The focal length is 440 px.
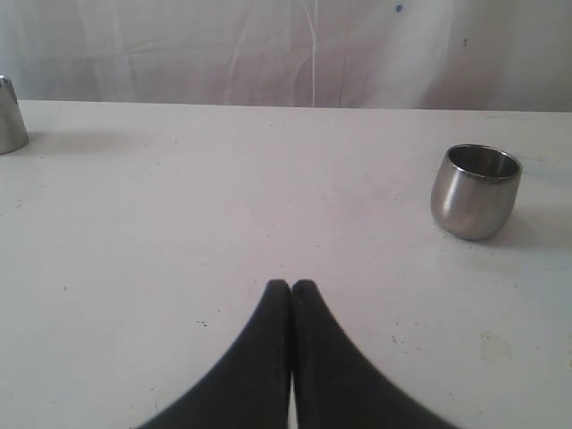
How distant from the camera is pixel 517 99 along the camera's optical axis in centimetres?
77.0

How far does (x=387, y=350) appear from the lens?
312mm

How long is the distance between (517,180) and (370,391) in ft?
1.262

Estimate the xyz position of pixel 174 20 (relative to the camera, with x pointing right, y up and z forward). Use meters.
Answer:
(-0.179, 0.285, 0.721)

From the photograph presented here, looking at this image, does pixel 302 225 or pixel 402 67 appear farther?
pixel 402 67

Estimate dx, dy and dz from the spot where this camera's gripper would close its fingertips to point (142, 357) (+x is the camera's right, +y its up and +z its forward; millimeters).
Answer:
(-98, -79, 182)

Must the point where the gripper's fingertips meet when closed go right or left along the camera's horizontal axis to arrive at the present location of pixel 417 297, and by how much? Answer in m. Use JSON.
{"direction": "right", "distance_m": 0.107}

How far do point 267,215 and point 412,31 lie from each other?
0.458 metres

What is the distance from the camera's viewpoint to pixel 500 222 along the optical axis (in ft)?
1.368

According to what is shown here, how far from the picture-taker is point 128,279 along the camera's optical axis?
0.367 metres

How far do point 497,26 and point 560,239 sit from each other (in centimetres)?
42.3

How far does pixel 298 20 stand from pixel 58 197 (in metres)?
0.464

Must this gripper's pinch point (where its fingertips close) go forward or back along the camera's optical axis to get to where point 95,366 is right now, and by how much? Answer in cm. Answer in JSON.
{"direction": "forward", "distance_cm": 17.5}

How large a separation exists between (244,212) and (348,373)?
15.32 inches

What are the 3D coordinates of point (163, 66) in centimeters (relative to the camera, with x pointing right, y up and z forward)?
(-20.9, 22.1, 76.1)

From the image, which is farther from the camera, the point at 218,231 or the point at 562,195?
the point at 562,195

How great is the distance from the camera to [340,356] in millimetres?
79

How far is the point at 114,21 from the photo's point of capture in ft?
2.370

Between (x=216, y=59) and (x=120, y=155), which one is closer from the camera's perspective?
(x=120, y=155)

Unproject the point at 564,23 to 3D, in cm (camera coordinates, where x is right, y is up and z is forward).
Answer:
(44.3, 27.1, 70.3)

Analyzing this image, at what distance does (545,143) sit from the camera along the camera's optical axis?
0.645 meters

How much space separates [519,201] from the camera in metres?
0.500

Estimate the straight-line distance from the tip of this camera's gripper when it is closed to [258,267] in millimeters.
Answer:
268

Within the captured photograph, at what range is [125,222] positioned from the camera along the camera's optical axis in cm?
43.8

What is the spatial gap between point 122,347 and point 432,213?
313 millimetres

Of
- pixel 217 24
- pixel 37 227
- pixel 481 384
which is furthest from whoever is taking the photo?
pixel 217 24

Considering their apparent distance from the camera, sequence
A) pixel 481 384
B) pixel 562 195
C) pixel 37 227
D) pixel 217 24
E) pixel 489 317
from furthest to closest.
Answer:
1. pixel 217 24
2. pixel 562 195
3. pixel 37 227
4. pixel 489 317
5. pixel 481 384
